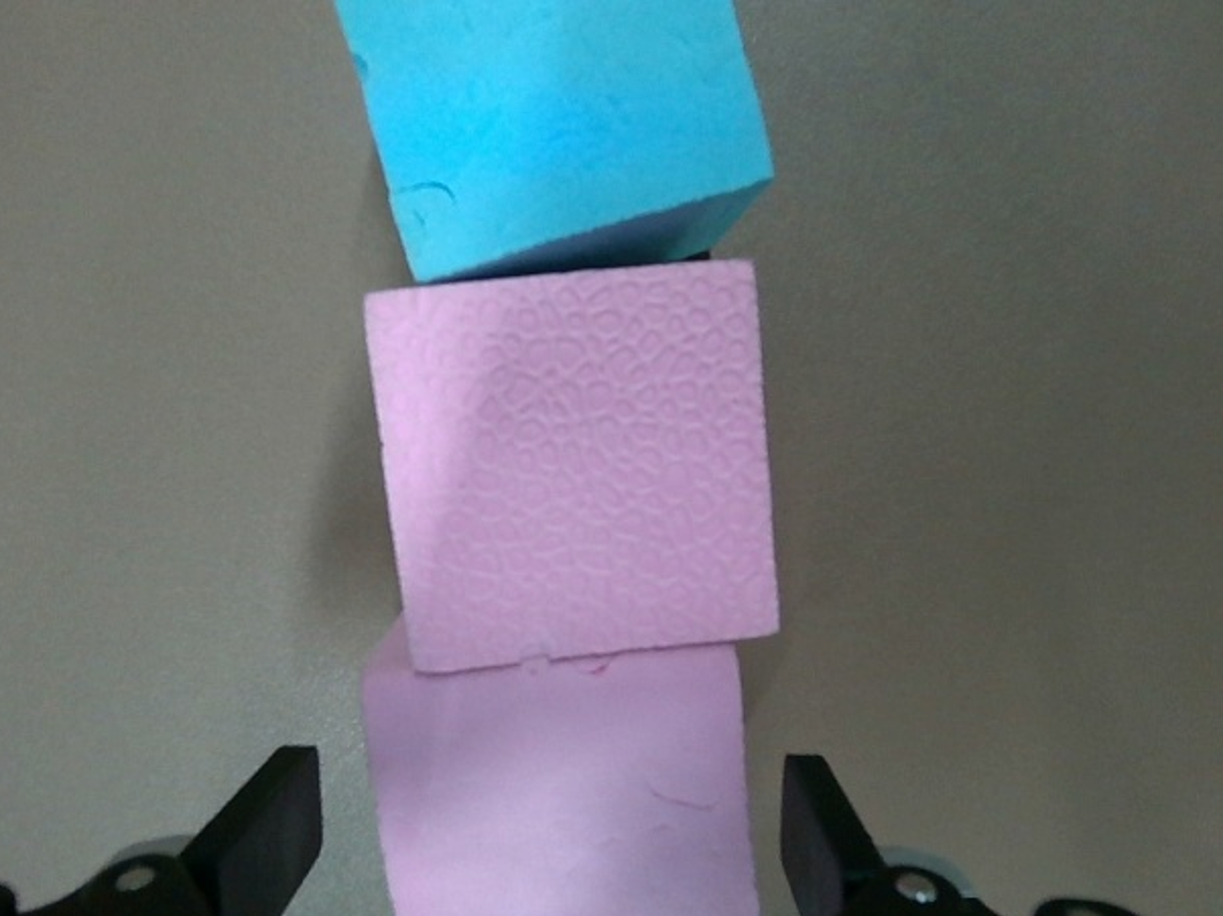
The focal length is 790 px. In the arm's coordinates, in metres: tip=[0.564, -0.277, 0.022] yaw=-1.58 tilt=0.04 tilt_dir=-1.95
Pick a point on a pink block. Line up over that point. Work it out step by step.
Pink block: at (555, 821)
Where the gripper would land: (552, 793)
Error right in the picture ~ 0.002 m
Error up in the picture ~ 0.011 m (as if seen from straight overhead; perspective puts the point's pixel below the landing spot)
Picture right, in the arm's axes = (cos(yaw), sin(yaw)) = (cos(-1.58), sin(-1.58)) = (-0.009, -1.000)
Picture up, in the arm's axes = (-sin(yaw), cos(yaw)) = (1.000, -0.009)
Move = error right * picture right + error up * picture up = 0.002 * (-0.009, -1.000) + 0.011 * (1.000, -0.009) = (0.011, -0.002) m
New position = tip + move = (0.564, -0.277) + (0.011, -0.002) = (0.575, -0.279) m
Distance to move = sqrt(0.011**2 + (-0.002)**2) = 0.011 m
Lined up before moving (within 0.02 m)? 0.011 < 0.02, so yes
